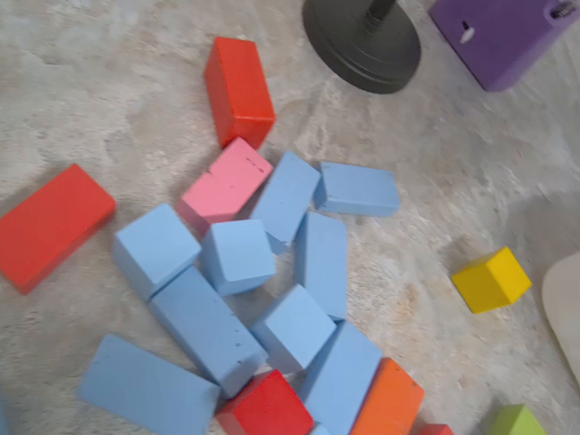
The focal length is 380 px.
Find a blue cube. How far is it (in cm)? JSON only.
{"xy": [154, 249], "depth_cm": 17.3}
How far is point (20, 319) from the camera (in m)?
0.170
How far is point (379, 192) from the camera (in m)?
0.251
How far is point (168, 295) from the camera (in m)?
0.183
